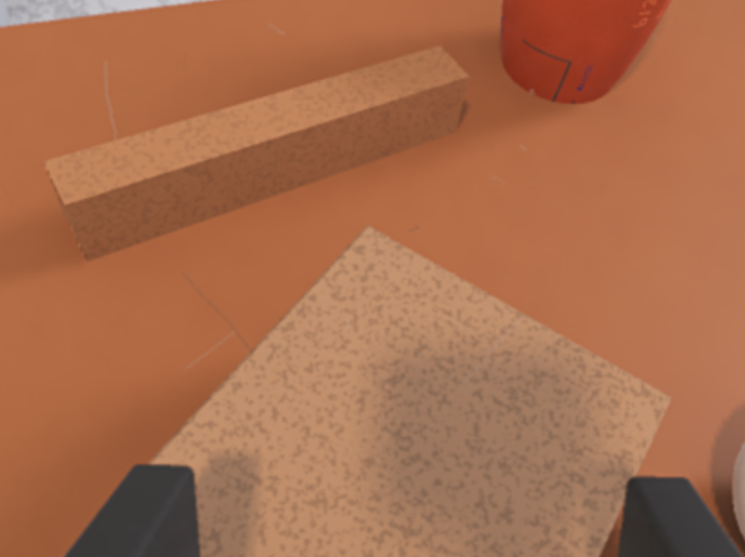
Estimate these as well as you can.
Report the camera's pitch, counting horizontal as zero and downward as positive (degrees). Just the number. 53
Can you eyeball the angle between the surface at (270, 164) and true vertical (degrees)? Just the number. 0
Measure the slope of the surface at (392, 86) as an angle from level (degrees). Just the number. 0
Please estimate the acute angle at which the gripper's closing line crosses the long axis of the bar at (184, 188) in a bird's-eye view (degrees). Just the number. 33
